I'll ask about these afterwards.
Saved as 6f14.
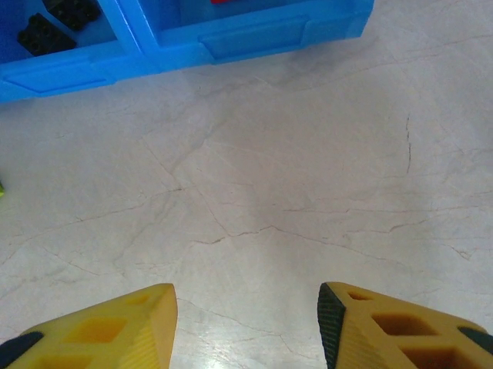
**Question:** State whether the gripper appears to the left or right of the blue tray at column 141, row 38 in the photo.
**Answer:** right

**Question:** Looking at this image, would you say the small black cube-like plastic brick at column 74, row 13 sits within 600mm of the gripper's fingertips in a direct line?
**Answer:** yep

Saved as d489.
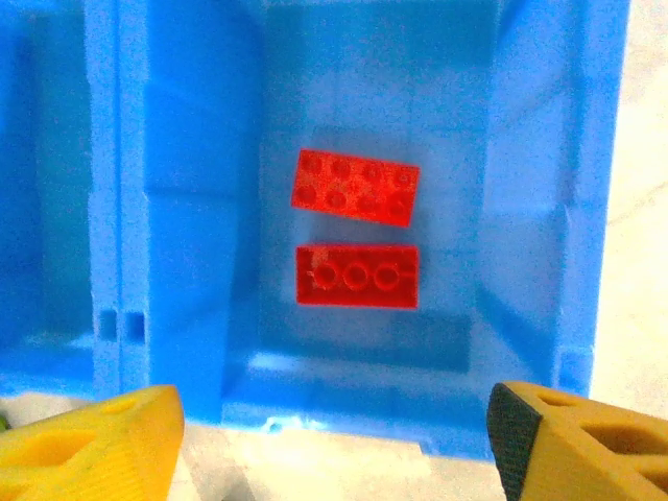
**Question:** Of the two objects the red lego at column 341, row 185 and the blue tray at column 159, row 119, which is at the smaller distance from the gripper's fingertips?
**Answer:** the blue tray

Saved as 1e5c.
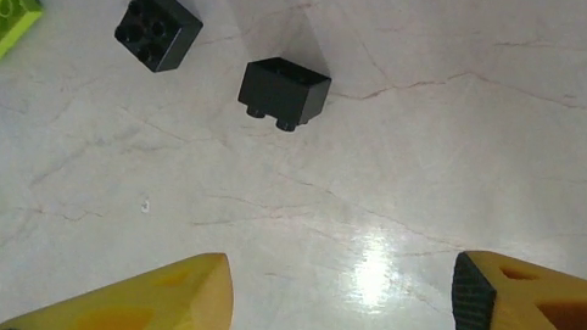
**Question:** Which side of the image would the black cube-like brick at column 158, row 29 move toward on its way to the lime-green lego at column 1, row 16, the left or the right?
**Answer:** left

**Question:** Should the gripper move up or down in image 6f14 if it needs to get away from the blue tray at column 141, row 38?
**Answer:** down

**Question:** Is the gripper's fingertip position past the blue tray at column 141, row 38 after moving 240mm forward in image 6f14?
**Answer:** yep

